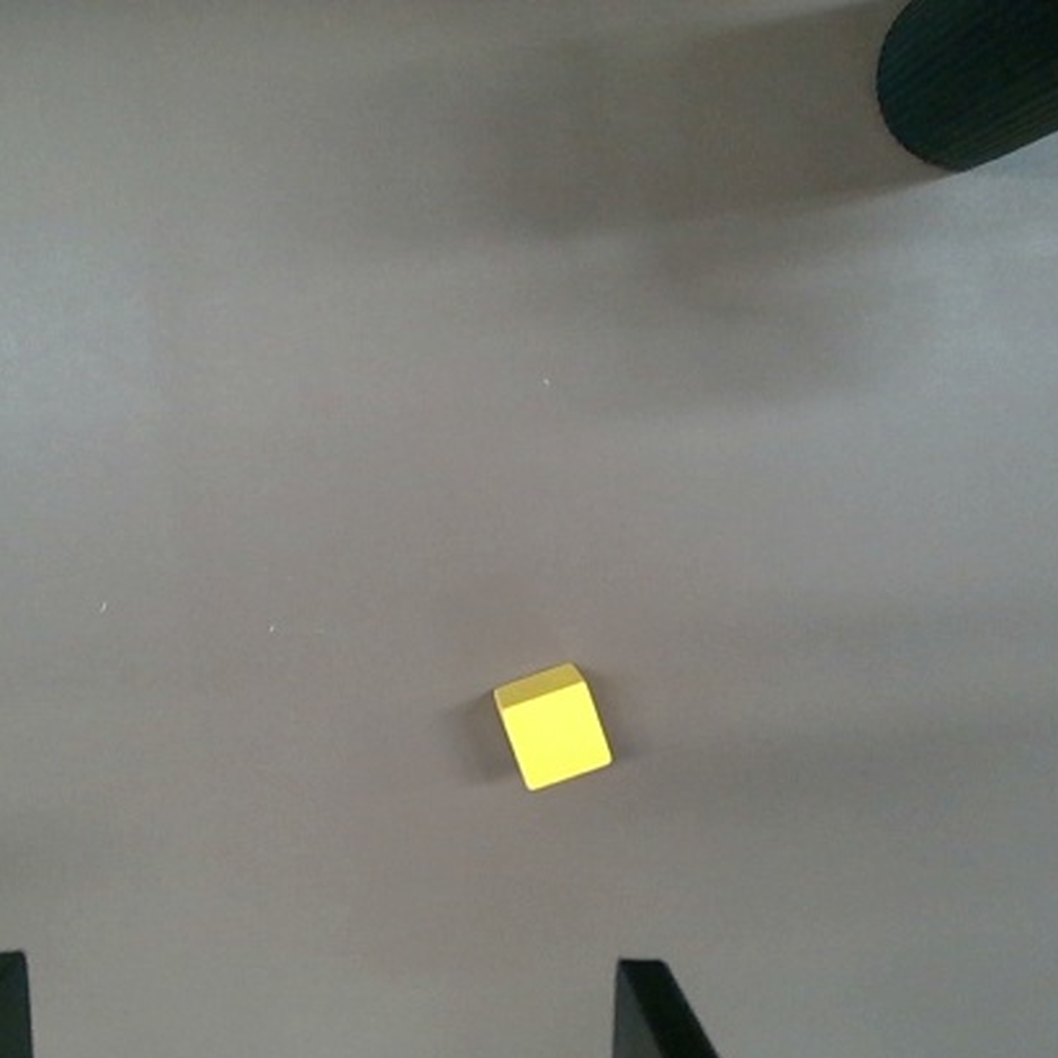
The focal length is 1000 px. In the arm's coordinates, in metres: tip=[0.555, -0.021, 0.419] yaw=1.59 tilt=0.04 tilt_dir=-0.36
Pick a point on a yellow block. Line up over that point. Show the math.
Yellow block: pixel (554, 729)
Spot straight below the gripper: (382, 613)
Gap right in the image ≈ 0.093 m
Gap up in the image ≈ -0.060 m
Image right, in the arm's axes = (cos(yaw), sin(yaw)) = (cos(1.59), sin(1.59)) = (-0.019, 1.000)
Image up, in the arm's axes = (-sin(yaw), cos(yaw)) = (-1.000, -0.019)
Move = gap right × image right + gap up × image up = 0.093 × (-0.019, 1.000) + (-0.060) × (-1.000, -0.019) = (0.058, 0.094) m
Target = tip + move = (0.555, -0.021) + (0.058, 0.094) = (0.613, 0.073) m
Distance to move = √(0.058² + 0.094²) = 0.110 m
Lined up to begin with (within 0.02 m)? 0.110 ≥ 0.02, so no
